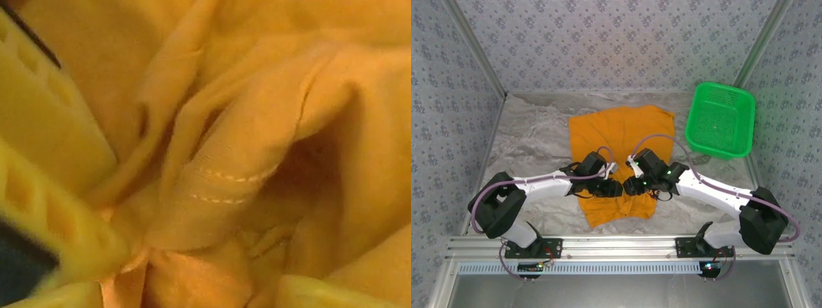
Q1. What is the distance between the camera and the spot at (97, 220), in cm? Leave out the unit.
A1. 11.7

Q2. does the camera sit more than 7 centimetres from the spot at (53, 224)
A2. Yes

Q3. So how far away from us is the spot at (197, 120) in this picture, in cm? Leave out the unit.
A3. 13.3

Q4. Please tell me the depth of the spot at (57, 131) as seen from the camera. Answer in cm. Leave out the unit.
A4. 13.4

